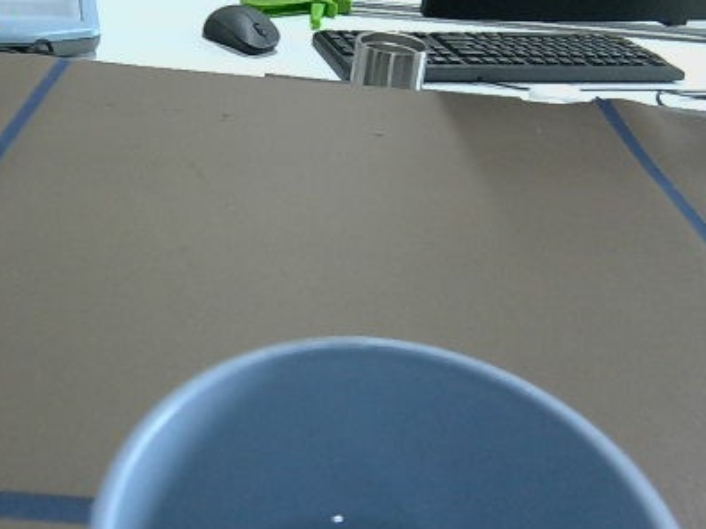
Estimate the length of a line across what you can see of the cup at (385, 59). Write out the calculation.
Actual span ~ 5.4 cm
Edge pixels: (354, 57), (423, 62)
Apparent span = sqrt((423 - 354)**2 + (62 - 57)**2) = 69 px
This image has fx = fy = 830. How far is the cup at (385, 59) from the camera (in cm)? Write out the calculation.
Depth = focal length * actual span / apparent span = 830 * 5.4 / 69 = 65.0 cm
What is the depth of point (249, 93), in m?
0.580
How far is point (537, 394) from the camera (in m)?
0.205
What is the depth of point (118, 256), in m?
0.383
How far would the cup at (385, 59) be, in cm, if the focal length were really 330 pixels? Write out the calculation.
Depth = focal length * actual span / apparent span = 330 * 5.4 / 69 = 25.8 cm
